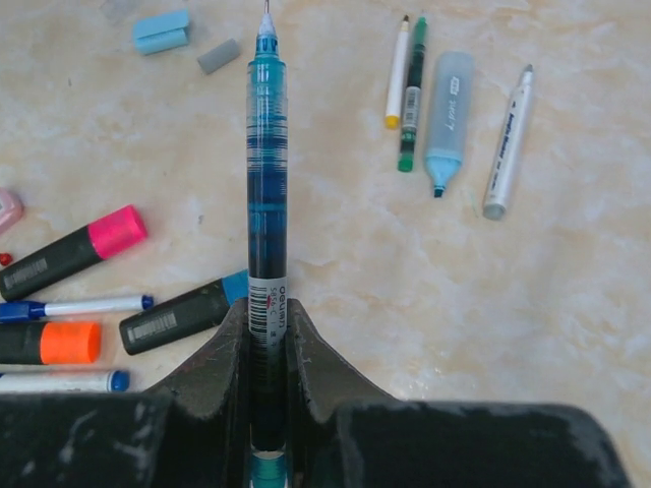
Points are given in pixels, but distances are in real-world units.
How far is pixel (192, 284) from pixel (565, 211)? -> 24.4cm
How far is pixel (411, 177) from pixel (246, 381)? -> 24.2cm
How far is pixel (172, 301) from pixel (238, 226)? -> 6.6cm
Can you tell me which is farther away, pixel (246, 381) or pixel (172, 301)? -> pixel (172, 301)
Does pixel (281, 299) or pixel (411, 177) sit farther from the camera? -> pixel (411, 177)
How far is pixel (192, 284) from where the picture was taken? -> 28.4cm
What is the depth value of pixel (238, 226)? -> 29.3cm
Say the depth of pixel (565, 211). -> 29.3cm
